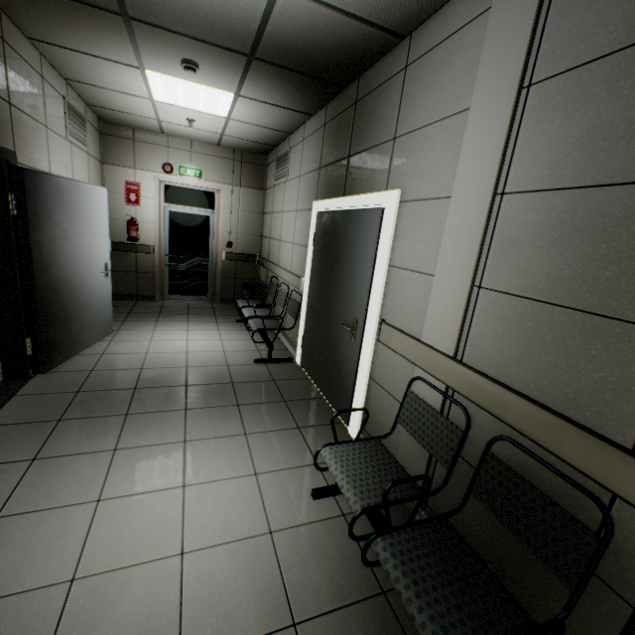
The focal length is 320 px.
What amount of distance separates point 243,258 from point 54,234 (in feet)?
13.4

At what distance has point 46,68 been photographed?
139 inches

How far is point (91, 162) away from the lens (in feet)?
17.1

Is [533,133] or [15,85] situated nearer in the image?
[533,133]

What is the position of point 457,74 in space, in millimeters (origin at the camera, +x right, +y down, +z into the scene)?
(852, -1472, 1927)

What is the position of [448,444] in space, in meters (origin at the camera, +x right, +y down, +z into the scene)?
(0.76, 0.73, 1.83)

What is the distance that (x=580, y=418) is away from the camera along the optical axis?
1.29m

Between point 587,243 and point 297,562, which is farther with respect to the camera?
point 297,562

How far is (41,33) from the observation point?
9.70ft

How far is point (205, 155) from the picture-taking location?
646 centimetres

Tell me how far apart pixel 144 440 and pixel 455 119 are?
3.24 meters

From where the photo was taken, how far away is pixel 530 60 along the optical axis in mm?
1514

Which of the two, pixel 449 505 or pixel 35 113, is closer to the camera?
pixel 449 505

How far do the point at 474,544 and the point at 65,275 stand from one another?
446cm

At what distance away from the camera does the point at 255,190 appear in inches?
275

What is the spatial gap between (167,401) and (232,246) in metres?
4.64

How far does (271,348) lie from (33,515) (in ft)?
9.07

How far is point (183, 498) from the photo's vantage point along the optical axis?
2111 millimetres

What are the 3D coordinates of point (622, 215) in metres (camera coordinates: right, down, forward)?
(1.13, -0.38, 1.18)

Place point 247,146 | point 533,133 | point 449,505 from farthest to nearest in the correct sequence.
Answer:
point 247,146, point 449,505, point 533,133

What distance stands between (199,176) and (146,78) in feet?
9.30

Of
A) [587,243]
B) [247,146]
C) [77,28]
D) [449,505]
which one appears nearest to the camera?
[587,243]

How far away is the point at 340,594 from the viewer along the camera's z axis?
5.44ft
